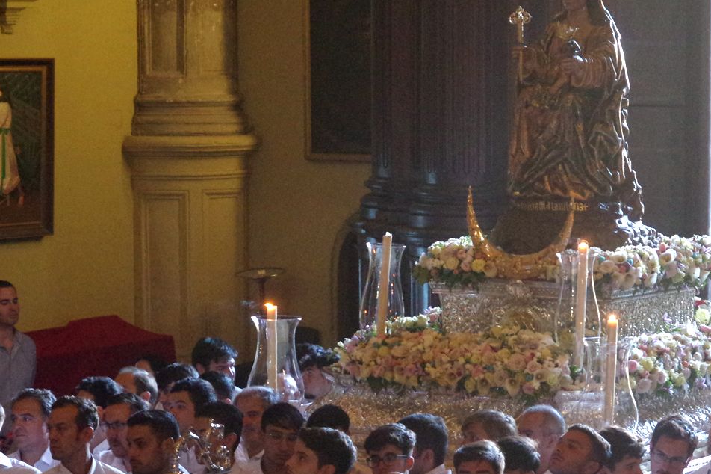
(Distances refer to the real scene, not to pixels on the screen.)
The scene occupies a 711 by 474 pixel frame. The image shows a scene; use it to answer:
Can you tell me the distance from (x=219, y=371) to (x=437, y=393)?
2128mm

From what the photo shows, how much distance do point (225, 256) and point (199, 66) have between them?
1.71 meters

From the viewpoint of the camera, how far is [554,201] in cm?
1725

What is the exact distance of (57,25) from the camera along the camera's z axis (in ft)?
86.2

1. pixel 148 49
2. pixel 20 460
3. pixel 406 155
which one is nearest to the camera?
pixel 20 460

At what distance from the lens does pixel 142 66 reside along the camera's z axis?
90.9 ft

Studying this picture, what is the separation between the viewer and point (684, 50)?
78.1 feet

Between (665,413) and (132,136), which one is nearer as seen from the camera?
(665,413)

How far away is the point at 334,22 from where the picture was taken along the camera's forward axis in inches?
1098

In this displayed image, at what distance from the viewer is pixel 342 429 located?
12983mm

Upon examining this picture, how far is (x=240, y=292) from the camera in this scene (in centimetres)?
2843

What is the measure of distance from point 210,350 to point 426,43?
555cm

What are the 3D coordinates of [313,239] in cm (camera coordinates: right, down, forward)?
(-36, 2, 2840)

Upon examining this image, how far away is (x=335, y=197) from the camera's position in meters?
28.3

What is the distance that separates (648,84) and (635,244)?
718 centimetres

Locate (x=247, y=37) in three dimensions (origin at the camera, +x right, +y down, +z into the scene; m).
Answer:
(-0.93, -1.72, 28.42)

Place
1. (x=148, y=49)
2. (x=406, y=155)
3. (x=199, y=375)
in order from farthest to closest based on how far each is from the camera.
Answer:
(x=148, y=49), (x=406, y=155), (x=199, y=375)

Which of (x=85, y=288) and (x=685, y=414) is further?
(x=85, y=288)

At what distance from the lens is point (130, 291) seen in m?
28.0

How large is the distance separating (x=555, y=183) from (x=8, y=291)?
10.9 ft

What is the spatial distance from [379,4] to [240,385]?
9.83ft

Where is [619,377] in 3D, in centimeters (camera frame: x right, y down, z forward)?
(122, 65, 1518)

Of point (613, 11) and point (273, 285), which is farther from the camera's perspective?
point (273, 285)
